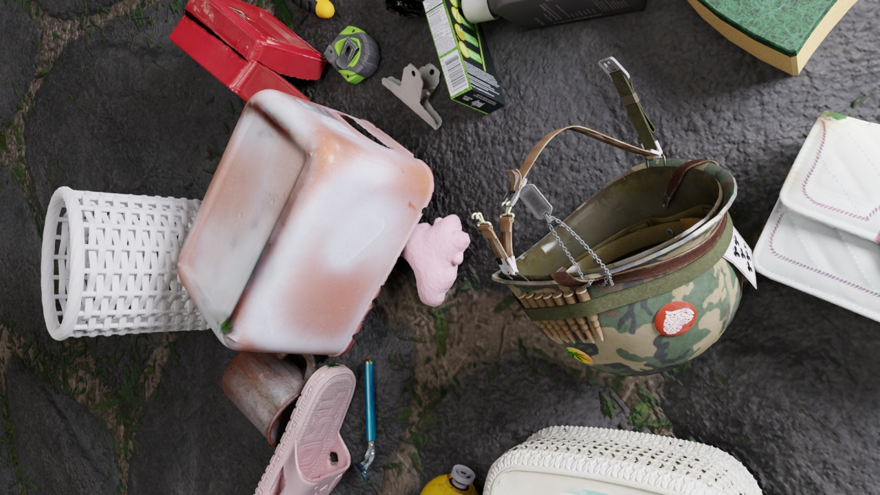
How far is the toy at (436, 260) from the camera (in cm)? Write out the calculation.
Edges: (459, 217), (419, 297)
Real span ≈ 9.9 cm
Span in pixels = √((459 - 419)² + (297 - 217)²) = 89 px
Focal length ≈ 630 px
Distance = focal length · real span / span in pixels = 630 · 9.9 / 89 = 70.1 cm
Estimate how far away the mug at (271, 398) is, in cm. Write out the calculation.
Edges: (313, 356), (268, 443)
Real span ≈ 12.4 cm
Span in pixels = √((313 - 268)² + (443 - 356)²) = 98 px
Distance = focal length · real span / span in pixels = 630 · 12.4 / 98 = 79.7 cm
